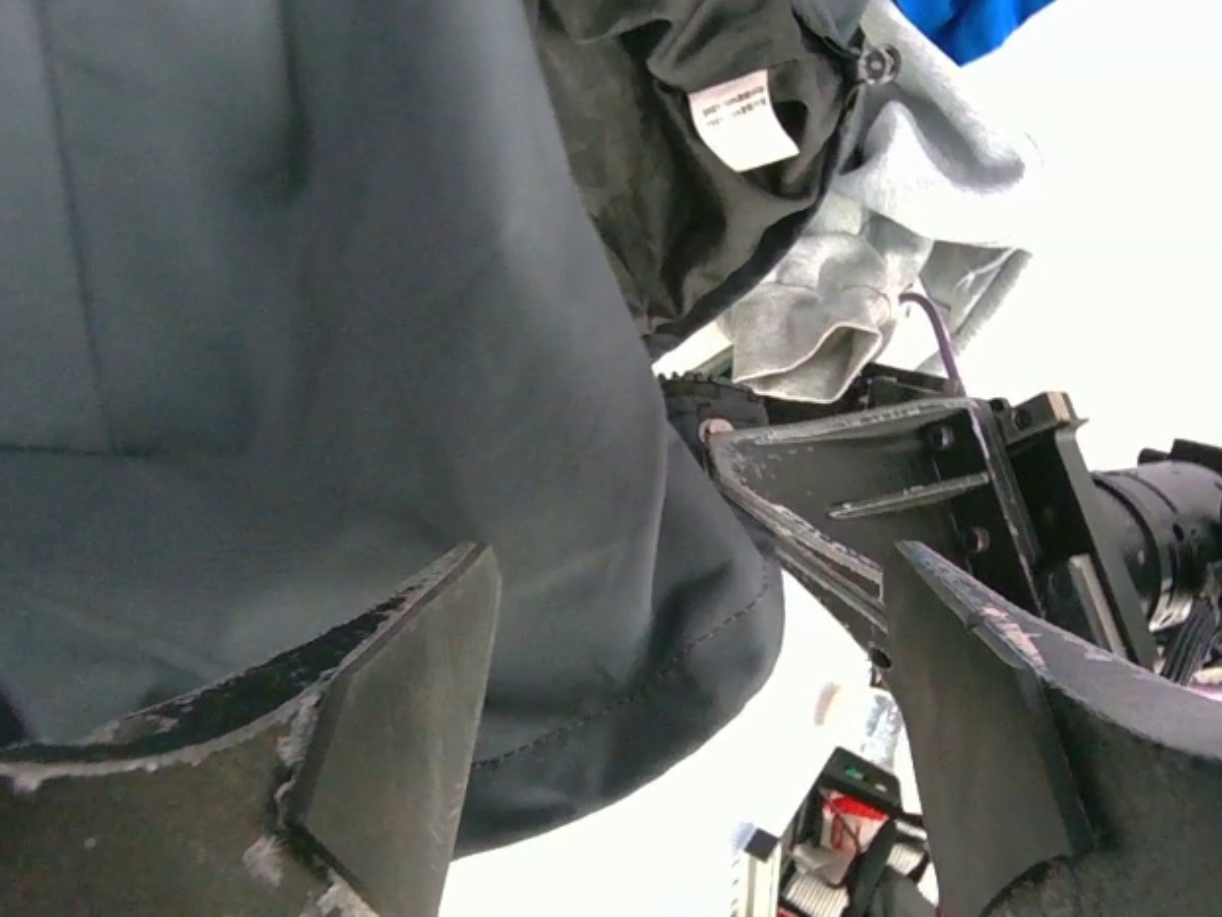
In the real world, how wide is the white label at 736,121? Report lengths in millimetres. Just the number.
32
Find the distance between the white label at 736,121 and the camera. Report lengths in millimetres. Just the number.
359
